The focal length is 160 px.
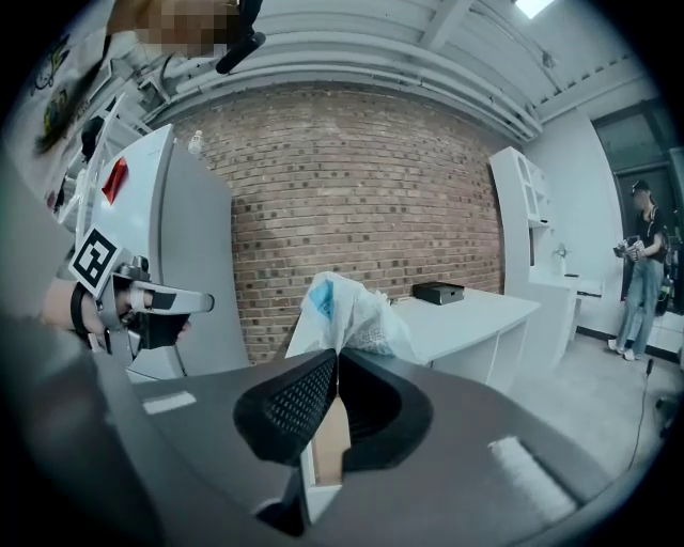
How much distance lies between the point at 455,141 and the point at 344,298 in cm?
180.4

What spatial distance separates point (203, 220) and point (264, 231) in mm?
374

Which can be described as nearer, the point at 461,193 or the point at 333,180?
the point at 333,180

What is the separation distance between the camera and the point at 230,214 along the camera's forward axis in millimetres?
796

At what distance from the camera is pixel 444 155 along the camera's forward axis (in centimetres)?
101.5

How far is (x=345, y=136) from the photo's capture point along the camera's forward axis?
3.015 ft

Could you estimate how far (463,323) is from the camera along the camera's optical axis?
0.56 metres

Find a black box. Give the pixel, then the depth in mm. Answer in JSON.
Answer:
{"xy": [438, 293], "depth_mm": 795}

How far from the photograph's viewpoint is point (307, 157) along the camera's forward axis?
90.0 centimetres

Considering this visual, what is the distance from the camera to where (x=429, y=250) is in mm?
1039

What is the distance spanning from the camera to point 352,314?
10.3 cm

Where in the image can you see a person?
[641, 267]

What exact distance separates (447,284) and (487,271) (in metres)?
0.65

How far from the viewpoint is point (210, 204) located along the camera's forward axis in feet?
1.94

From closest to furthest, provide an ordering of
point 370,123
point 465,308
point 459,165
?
point 465,308 → point 370,123 → point 459,165

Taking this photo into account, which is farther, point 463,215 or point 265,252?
point 463,215

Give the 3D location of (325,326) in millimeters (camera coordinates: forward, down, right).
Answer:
(103, 37, -11)

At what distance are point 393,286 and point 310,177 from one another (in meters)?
0.87

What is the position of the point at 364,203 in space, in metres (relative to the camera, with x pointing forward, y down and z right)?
(0.964, -0.424, 0.147)
